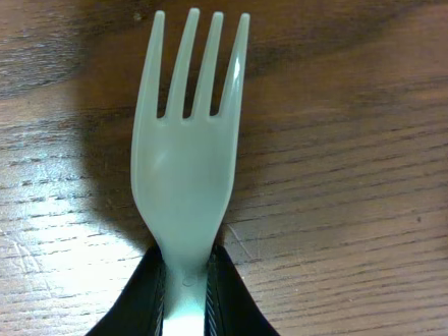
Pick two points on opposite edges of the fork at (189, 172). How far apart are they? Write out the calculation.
Real size ≈ 2.7 cm
Edges: (131, 166), (234, 177)
Apparent size = √((234 - 131)² + (177 - 166)²) = 104 px
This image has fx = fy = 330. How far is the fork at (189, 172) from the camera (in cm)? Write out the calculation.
Depth = focal length × real size / apparent size = 330 × 2.7 / 104 = 8.6 cm
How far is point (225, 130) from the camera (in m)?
0.08
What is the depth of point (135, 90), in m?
0.08
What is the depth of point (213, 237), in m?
0.09
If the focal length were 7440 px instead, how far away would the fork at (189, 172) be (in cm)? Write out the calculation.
Depth = focal length × real size / apparent size = 7440 × 2.7 / 104 = 193.2 cm
